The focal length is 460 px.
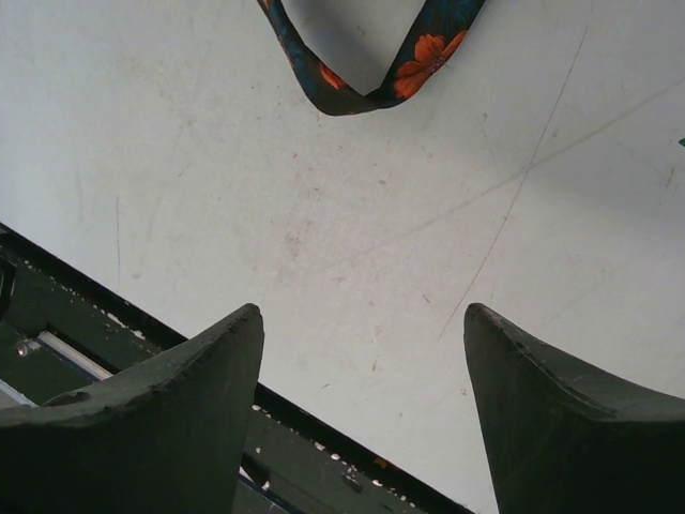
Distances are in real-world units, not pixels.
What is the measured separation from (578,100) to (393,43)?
108 millimetres

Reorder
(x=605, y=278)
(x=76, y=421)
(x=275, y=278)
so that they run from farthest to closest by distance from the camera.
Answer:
(x=275, y=278) > (x=605, y=278) > (x=76, y=421)

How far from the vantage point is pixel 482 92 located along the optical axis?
0.254 meters

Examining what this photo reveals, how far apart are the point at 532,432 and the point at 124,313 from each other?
35.2 centimetres

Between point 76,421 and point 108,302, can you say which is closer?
point 76,421

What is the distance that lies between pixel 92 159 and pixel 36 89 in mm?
74

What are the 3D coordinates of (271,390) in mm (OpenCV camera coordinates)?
(-51, 95, 332)

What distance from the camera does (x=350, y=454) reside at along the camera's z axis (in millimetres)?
318

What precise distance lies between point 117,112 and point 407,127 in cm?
21.7

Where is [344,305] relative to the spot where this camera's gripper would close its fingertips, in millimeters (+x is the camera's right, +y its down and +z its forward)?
(-5, 14, 153)

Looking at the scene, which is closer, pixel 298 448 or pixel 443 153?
pixel 443 153

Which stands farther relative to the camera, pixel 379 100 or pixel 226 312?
pixel 226 312

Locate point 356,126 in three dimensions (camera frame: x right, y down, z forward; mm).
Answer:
(9, -80, 282)

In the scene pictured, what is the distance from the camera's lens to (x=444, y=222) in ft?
0.891

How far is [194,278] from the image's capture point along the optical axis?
34.1 centimetres

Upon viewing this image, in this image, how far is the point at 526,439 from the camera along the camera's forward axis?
0.091 m

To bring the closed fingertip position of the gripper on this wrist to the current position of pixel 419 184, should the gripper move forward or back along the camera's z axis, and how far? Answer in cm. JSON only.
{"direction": "forward", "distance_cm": 12.4}

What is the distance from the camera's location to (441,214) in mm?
272

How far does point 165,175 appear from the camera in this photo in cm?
33.6

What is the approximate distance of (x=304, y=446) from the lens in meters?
0.327

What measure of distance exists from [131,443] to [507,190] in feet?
0.771

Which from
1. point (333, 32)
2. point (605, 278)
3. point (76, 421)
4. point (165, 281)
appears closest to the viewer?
point (76, 421)

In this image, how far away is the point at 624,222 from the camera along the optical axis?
0.781 feet

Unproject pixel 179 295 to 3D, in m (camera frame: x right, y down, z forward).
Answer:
(-0.121, 0.028, 0.348)

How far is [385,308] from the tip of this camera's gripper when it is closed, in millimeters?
146

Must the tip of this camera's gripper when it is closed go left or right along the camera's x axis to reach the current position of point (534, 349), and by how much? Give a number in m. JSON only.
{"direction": "right", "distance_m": 0.036}

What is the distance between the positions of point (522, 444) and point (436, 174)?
0.199 metres
